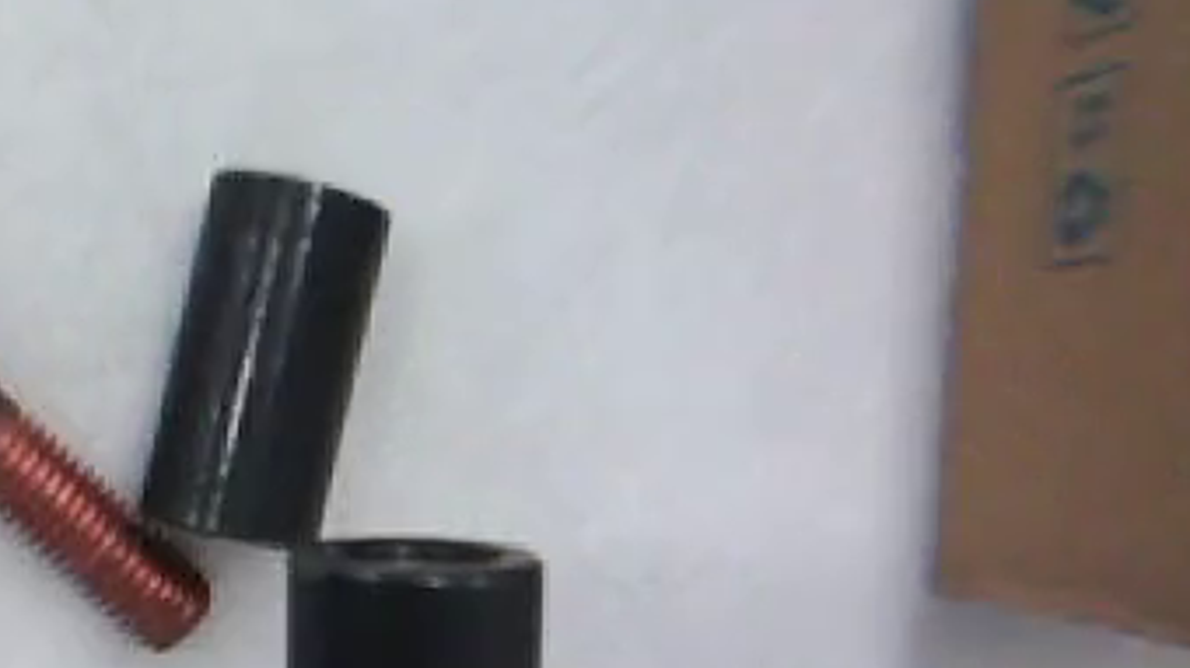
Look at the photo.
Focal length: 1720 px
teleop here, will the loose sleeve fit between the pads at 4 centimeters open?
Yep
depth of the white cloth
Use centimetres.
Approximately 18.3 centimeters.
Along its longest axis, how long is the loose sleeve (centimetres)?
Estimated 3.4 centimeters.
